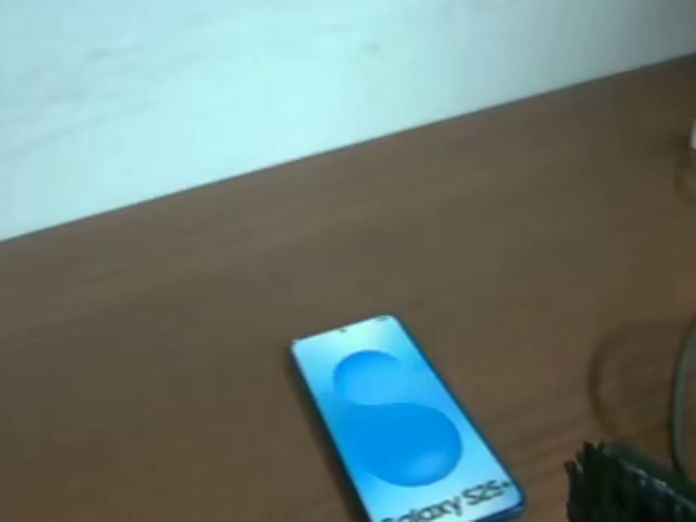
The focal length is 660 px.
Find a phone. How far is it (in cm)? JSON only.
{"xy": [438, 490], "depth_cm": 32.3}
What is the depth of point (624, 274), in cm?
46.7
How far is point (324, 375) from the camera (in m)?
0.400
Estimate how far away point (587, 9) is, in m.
0.749
